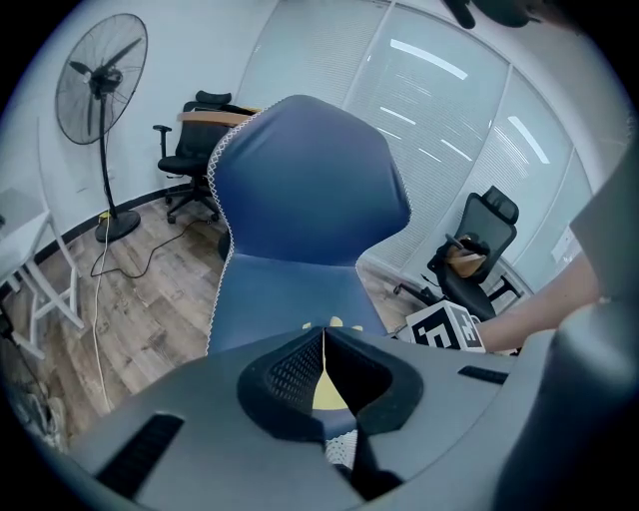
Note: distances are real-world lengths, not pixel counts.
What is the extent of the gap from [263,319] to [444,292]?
0.919 metres

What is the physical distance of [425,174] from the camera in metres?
0.903

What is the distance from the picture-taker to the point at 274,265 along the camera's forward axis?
1.189 feet

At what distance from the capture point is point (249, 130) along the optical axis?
0.657ft

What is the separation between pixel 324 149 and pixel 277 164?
103 mm

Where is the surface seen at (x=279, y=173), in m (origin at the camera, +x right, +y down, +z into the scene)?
(-0.081, -0.154, 0.263)

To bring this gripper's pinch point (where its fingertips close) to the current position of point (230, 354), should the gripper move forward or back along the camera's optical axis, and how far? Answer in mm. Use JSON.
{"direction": "back", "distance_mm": 48}

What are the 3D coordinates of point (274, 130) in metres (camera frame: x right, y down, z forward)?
(-0.087, -0.229, 0.226)

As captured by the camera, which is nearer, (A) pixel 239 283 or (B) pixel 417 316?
(B) pixel 417 316

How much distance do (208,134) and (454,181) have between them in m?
2.042

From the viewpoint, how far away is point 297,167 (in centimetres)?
27.0

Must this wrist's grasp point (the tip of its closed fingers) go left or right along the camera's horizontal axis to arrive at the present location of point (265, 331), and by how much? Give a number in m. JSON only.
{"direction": "left", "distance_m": 0.109}

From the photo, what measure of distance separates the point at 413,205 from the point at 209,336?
134.3 cm

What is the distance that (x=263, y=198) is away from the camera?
276 millimetres

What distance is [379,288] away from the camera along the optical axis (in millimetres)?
1139

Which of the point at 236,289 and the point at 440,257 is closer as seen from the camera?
the point at 236,289

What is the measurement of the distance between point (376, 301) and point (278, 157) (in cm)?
105.0

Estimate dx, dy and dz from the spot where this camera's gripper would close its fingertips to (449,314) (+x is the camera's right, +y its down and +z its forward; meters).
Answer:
(0.127, 0.011, 0.013)

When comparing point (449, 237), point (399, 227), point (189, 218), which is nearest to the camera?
point (399, 227)

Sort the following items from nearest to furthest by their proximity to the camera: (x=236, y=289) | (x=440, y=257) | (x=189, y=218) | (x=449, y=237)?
(x=236, y=289) < (x=449, y=237) < (x=440, y=257) < (x=189, y=218)

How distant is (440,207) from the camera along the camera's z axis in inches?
38.38

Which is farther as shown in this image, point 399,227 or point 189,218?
point 189,218

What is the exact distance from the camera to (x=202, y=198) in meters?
1.036

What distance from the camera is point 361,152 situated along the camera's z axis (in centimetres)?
30.1

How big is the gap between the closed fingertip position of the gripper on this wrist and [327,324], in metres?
0.216

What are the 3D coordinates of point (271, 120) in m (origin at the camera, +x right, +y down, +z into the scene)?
(-0.092, -0.247, 0.217)
